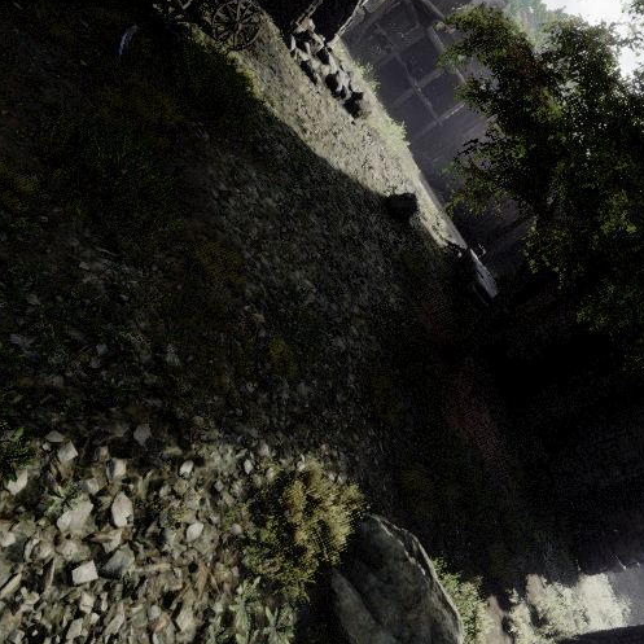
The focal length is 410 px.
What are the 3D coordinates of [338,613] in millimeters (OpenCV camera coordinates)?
(207, 3240, 4786)

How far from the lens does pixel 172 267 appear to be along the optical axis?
5.54m

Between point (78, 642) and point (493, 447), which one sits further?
point (493, 447)

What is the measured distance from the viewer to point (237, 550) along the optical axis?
14.5ft

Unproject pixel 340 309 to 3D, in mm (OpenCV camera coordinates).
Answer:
(392, -282, 8372)

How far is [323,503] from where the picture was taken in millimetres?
5399

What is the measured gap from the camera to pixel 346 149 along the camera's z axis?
1277 cm

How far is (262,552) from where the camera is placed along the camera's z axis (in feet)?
15.0

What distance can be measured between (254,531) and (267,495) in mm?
433

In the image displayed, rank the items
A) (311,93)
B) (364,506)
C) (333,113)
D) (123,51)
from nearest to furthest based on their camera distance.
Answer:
(364,506), (123,51), (311,93), (333,113)

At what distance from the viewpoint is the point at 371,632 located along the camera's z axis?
4598 mm

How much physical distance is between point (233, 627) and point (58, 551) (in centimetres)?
179

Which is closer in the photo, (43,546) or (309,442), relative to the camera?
(43,546)

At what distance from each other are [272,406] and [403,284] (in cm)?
704

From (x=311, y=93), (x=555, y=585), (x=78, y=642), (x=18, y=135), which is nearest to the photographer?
(x=78, y=642)

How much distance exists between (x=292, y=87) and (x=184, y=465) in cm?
1126

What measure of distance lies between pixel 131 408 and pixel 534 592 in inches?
386

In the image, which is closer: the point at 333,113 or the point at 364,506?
the point at 364,506

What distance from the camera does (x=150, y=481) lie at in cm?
409

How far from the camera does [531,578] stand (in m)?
9.53

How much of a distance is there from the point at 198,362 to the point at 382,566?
11.0 ft

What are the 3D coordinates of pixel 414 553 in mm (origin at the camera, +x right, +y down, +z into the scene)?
(1171, 2892, 5270)

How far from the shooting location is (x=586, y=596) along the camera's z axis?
12.4 m
